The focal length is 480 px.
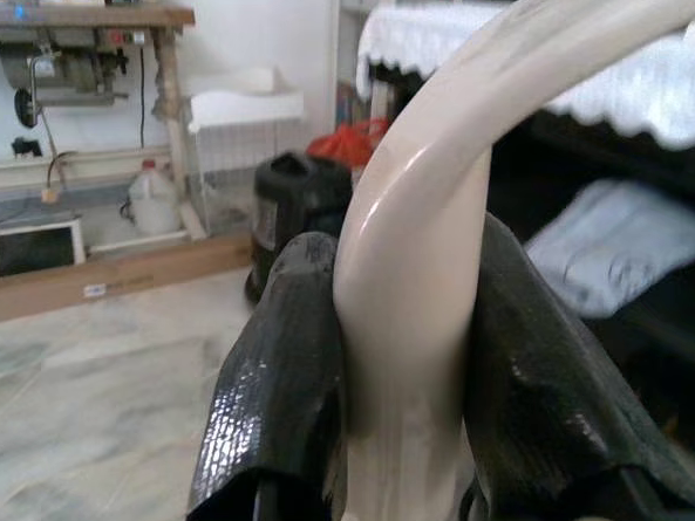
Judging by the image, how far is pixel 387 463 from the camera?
0.078 meters

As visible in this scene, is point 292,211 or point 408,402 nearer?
point 408,402

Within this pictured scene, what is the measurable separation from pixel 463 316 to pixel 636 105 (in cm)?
67.7

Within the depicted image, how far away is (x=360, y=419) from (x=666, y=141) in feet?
2.225

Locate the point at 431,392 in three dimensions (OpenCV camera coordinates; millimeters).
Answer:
(12, 19, 70)

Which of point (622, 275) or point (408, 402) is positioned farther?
point (622, 275)

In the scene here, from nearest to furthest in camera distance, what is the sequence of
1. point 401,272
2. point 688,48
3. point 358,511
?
point 401,272
point 358,511
point 688,48

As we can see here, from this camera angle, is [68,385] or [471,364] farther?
[68,385]

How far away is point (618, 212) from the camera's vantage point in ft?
2.063

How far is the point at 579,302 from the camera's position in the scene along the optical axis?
0.618m

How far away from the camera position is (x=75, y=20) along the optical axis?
1061mm

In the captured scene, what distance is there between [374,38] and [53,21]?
720 mm

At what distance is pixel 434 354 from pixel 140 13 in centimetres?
130.7

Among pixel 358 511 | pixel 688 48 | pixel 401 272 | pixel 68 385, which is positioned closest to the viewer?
pixel 401 272

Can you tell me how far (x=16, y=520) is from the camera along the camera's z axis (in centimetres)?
78.9

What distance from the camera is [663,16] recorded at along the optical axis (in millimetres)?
65

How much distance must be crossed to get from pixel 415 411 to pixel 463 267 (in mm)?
25

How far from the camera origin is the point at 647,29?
66 millimetres

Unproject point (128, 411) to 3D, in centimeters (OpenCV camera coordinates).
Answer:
(-44.9, 31.0, 96.2)

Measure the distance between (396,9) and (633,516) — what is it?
1090mm

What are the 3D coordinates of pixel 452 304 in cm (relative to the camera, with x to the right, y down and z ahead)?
(1.4, 0.6, 6.3)

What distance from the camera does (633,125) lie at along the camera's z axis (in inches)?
24.53

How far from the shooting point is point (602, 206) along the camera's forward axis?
641 millimetres
